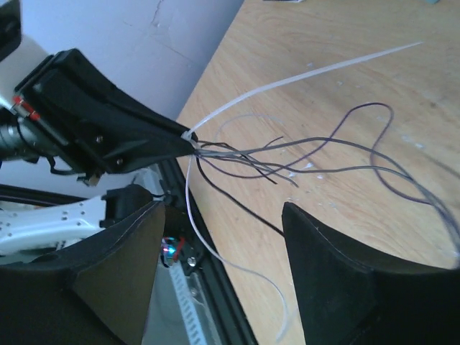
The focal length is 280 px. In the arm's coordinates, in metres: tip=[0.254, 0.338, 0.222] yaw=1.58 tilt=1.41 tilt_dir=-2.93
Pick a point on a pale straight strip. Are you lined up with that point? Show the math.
Pale straight strip: pixel (187, 136)
Going straight down, the gripper lands at: (398, 248)
Error right in the picture ≈ -0.070 m
Error up in the picture ≈ 0.086 m
Picture right, in the arm's axes = (cos(yaw), sin(yaw)) = (cos(1.58), sin(1.58)) = (-0.009, 1.000)
Picture up, in the arm's axes = (-sin(yaw), cos(yaw)) = (-1.000, -0.009)
Move = error right × picture right + error up × picture up = -0.070 × (-0.009, 1.000) + 0.086 × (-1.000, -0.009) = (-0.085, -0.071) m
Goal = tip + move = (0.254, 0.338) + (-0.085, -0.071) = (0.169, 0.267) m
Length of the move = √((-0.085)² + (-0.071)²) = 0.111 m
Lined up (within 0.02 m)? 0.111 ≥ 0.02, so no
